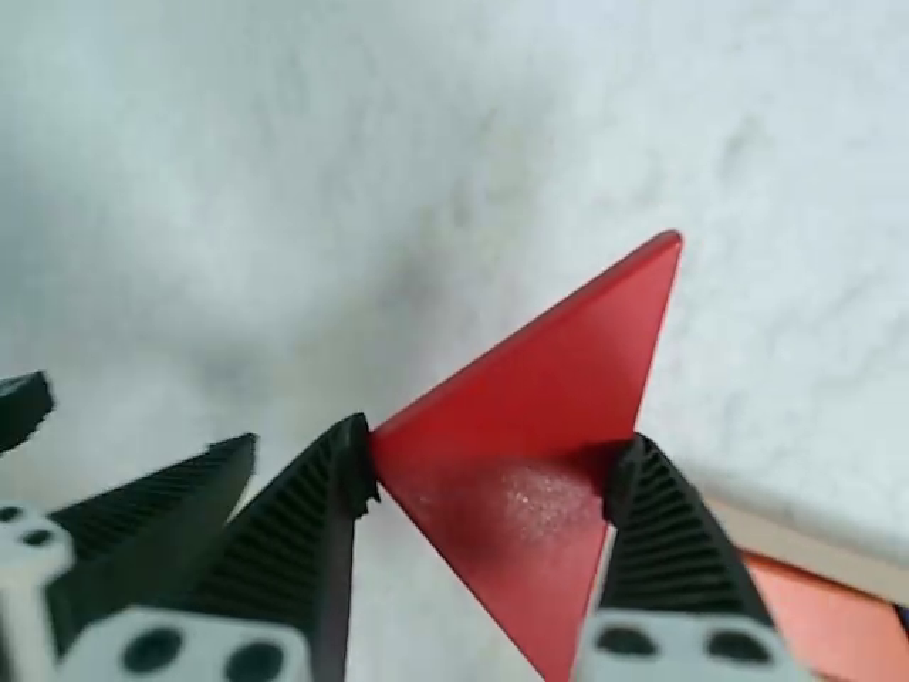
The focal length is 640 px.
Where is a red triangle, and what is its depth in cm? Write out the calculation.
Pixel: (540, 385)
Edges: (412, 403), (611, 456)
Span in pixels = √((611 − 412)² + (456 − 403)²) = 206 px
Physical span ≈ 4.1 cm
Distance from the camera = focal length × physical span ÷ span in pixels = 640 × 4.1 ÷ 206 = 12.7 cm
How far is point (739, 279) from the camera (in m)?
0.179
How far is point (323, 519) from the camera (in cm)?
10.0
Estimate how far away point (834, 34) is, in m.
0.170
